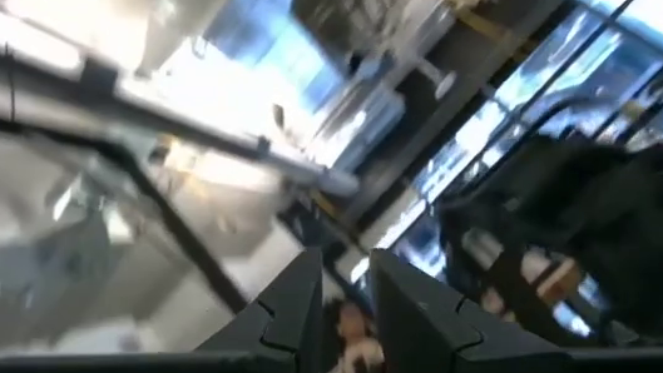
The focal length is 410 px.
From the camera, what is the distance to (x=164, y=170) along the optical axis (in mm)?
3150

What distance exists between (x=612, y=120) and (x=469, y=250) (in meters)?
4.534

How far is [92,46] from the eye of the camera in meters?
2.008

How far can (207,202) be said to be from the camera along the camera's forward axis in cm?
378.3

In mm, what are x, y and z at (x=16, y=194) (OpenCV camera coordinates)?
(-1846, 48, 2293)

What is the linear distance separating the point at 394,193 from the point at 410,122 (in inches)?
34.32

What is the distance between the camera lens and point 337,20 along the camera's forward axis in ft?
10.450

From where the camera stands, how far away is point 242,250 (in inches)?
195.43

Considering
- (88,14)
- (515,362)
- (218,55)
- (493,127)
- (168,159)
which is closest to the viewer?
(515,362)

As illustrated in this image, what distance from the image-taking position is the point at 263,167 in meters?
2.956

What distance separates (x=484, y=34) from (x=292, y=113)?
2552 millimetres

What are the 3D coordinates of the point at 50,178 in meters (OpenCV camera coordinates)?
(-1.758, -0.051, 2.462)

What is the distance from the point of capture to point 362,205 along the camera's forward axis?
508.6cm

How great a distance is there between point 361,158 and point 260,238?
5.258 ft

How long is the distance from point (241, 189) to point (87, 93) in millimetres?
2771

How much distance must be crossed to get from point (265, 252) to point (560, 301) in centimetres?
405.2

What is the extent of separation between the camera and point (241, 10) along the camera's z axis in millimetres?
2064

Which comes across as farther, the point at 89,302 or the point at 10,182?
the point at 89,302

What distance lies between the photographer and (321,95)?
3509 mm

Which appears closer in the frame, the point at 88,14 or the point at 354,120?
the point at 88,14

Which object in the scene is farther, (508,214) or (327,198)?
(327,198)

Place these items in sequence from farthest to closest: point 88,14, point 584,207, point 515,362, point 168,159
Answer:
point 168,159, point 88,14, point 584,207, point 515,362

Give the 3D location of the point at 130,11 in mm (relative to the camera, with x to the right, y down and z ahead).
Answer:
(-1015, -885, 2023)
